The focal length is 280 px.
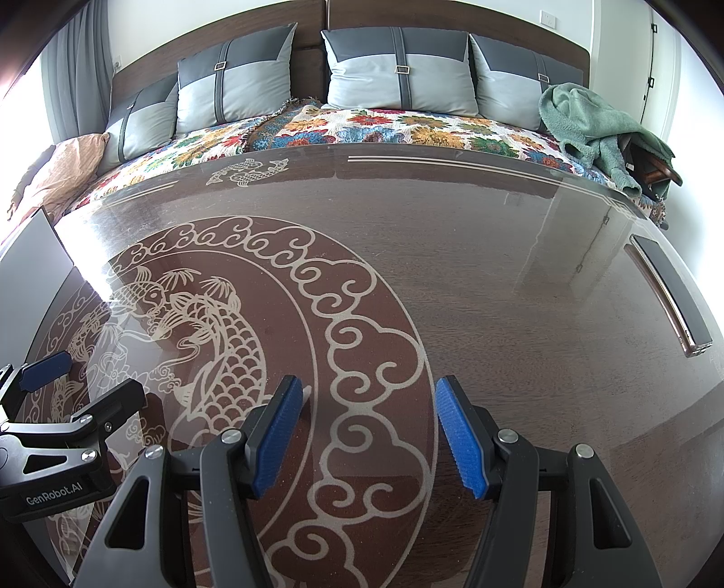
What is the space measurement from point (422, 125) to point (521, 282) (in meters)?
0.661

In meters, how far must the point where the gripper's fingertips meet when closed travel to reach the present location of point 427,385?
0.028

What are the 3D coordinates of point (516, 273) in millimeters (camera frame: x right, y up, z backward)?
(105, 26, -174)

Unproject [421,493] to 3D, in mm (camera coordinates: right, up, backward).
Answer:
(23, -76, -95)

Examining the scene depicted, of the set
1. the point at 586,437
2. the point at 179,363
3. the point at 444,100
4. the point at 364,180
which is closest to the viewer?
the point at 586,437

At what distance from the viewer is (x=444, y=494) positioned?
0.311 ft

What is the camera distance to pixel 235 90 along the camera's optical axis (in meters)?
0.734

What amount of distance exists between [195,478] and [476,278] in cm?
17.9

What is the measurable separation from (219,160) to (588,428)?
510 mm

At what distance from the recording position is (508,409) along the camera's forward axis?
0.117 m

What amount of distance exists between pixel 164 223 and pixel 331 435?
276 mm

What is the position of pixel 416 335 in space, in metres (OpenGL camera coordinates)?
(0.026, -0.013, -0.144)

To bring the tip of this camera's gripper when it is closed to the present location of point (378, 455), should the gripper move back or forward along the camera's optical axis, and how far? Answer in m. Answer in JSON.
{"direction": "back", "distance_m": 0.023}

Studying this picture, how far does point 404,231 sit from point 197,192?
254 millimetres

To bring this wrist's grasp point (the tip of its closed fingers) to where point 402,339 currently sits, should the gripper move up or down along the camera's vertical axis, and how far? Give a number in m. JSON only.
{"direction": "up", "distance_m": 0.022}

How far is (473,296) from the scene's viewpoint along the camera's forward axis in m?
0.161

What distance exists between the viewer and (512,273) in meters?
0.174

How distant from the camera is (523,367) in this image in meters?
0.130

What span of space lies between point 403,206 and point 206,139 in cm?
90.9

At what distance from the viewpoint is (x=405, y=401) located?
122 millimetres

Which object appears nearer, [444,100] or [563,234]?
[563,234]

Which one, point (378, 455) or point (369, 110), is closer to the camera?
point (378, 455)

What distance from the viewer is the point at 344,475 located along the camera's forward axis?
0.331ft

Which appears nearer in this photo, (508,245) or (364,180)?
(508,245)

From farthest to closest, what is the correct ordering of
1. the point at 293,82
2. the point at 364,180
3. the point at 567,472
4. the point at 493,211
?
the point at 293,82, the point at 364,180, the point at 493,211, the point at 567,472

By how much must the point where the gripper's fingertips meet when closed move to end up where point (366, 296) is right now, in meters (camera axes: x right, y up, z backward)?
(-0.001, 0.045, -0.032)

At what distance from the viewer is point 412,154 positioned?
0.306 metres
